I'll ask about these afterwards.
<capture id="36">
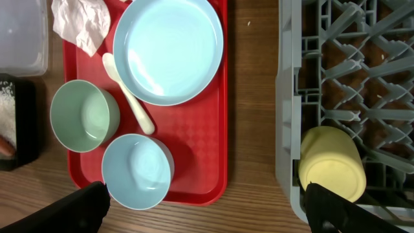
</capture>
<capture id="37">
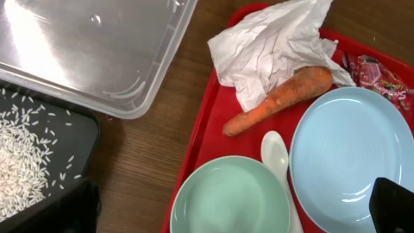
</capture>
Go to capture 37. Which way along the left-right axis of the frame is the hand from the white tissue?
Left.

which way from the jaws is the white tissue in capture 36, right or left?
Left.

